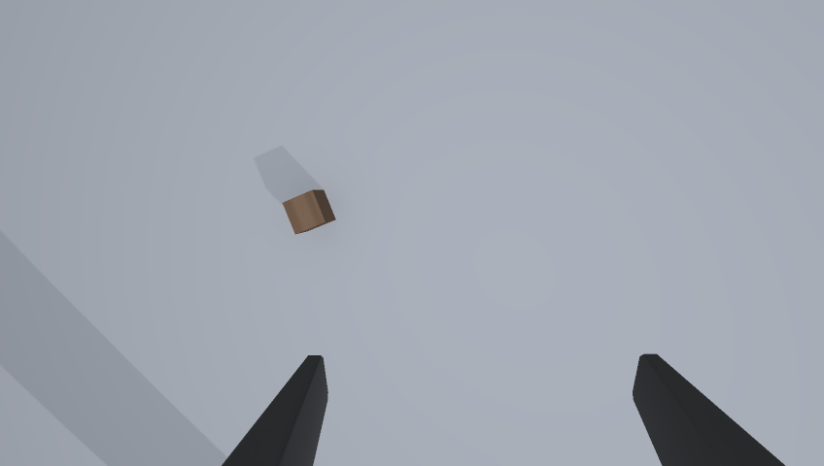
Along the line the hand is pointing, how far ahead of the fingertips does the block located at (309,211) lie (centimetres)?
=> 17.9
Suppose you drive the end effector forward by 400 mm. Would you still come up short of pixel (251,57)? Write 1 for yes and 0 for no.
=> 0
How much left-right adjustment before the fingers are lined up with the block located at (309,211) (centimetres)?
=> left: 8.8
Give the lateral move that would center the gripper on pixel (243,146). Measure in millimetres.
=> left: 139
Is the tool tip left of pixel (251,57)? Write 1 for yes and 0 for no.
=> 0
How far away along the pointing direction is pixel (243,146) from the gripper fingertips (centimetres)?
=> 22.0
